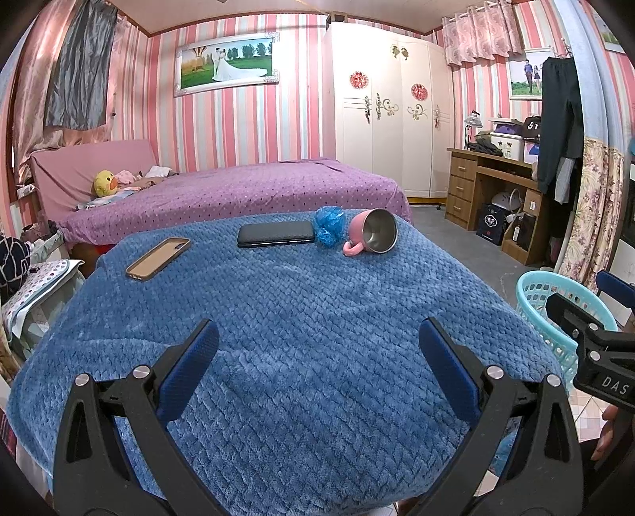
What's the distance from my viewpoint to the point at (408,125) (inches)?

Around 92.9 in.

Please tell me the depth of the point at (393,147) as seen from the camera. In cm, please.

Around 244.2 cm.

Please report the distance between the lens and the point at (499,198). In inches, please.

Around 68.6 in.

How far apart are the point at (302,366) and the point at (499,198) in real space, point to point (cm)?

Around 234.6 cm.

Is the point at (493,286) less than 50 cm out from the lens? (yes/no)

No.

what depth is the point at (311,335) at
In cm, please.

Around 25.7 cm.

